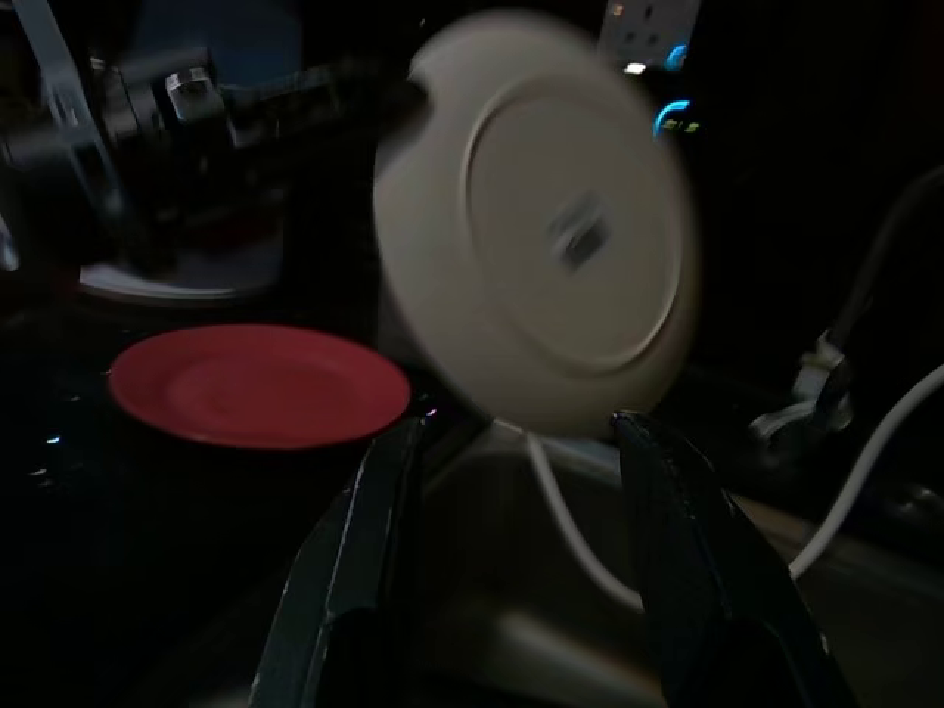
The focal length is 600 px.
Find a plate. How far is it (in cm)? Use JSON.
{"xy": [260, 387], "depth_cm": 47.1}
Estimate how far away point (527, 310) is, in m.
0.236
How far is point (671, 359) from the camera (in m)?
0.306
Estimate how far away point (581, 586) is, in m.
0.513
